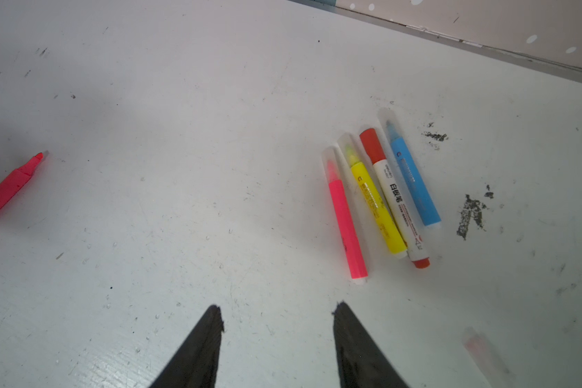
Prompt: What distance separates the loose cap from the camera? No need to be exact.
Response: The depth is 21 centimetres.

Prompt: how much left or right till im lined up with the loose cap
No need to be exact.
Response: It's 19 centimetres right.

